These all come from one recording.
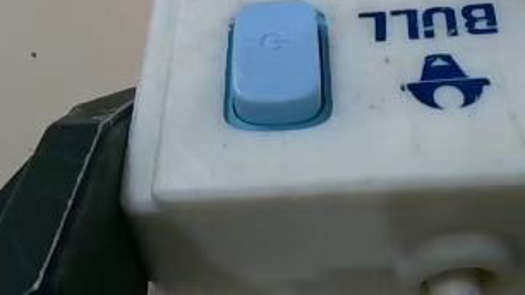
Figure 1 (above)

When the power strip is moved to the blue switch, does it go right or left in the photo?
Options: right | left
left
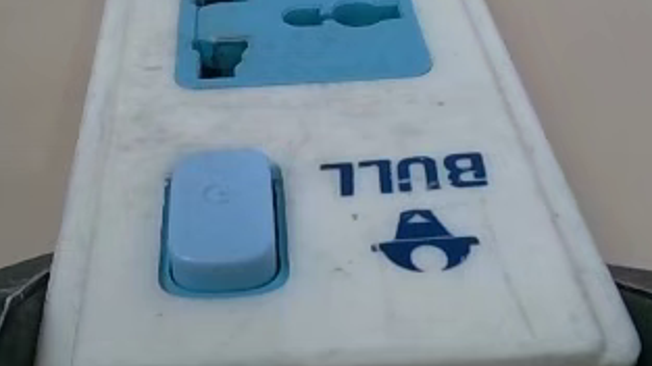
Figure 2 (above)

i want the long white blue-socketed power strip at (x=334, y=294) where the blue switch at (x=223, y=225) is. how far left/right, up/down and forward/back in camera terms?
1.0 centimetres to the left, 0.6 centimetres up and 0.2 centimetres forward
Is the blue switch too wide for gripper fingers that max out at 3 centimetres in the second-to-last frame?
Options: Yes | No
No
